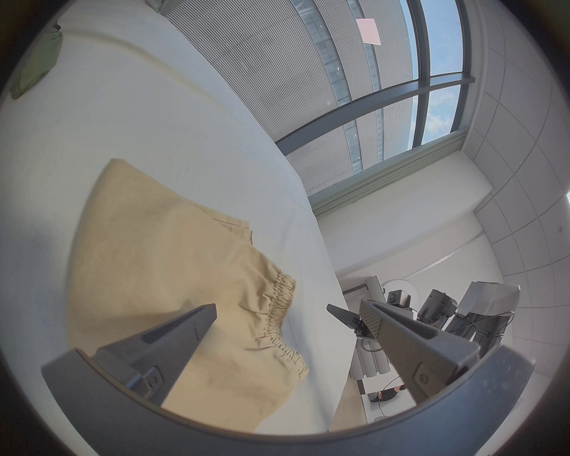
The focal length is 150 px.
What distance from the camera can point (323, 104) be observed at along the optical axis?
102.0 cm

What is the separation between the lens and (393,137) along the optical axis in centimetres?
134.2

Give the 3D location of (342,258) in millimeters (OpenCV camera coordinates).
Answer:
(722, 371, 1847)

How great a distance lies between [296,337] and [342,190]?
1.67 m

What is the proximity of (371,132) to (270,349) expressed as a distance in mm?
1779

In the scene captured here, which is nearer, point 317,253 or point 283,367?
point 283,367

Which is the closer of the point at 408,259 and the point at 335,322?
the point at 335,322

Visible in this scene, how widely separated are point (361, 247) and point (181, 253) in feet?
6.49

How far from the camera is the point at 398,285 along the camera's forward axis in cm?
193.0

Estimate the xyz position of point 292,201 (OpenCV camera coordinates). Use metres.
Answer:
(0.037, -0.128, 0.720)

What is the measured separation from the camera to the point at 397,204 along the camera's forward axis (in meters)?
1.69

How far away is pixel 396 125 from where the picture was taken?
119.9 cm

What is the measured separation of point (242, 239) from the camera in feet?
0.63

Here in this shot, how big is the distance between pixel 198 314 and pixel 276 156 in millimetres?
941

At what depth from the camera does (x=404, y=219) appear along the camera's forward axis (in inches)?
63.62

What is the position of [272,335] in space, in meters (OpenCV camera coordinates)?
(-0.017, 0.137, 0.173)

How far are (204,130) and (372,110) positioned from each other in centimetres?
138.4

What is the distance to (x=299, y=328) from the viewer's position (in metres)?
0.28

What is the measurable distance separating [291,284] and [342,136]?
1.48 meters

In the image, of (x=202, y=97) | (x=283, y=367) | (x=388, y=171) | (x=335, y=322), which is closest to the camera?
(x=283, y=367)

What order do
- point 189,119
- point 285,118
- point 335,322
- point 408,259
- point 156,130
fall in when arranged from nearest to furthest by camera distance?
point 156,130
point 189,119
point 335,322
point 285,118
point 408,259

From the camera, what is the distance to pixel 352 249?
1823mm

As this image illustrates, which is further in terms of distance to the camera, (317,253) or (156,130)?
(317,253)
